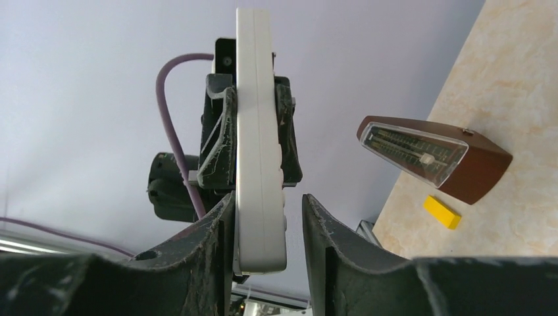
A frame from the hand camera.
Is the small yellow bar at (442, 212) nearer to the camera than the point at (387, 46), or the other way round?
The small yellow bar at (442, 212)
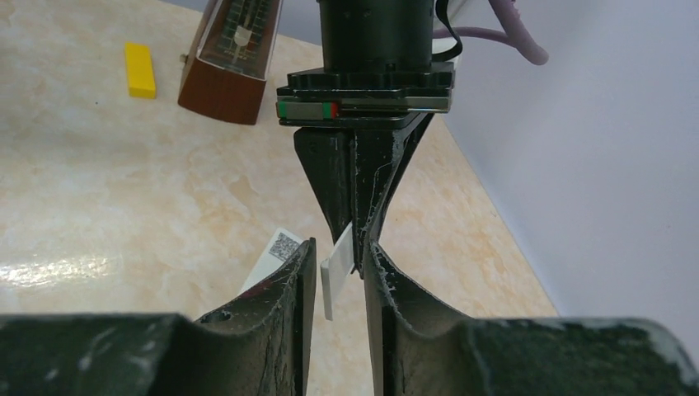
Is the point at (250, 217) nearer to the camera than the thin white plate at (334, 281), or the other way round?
The thin white plate at (334, 281)
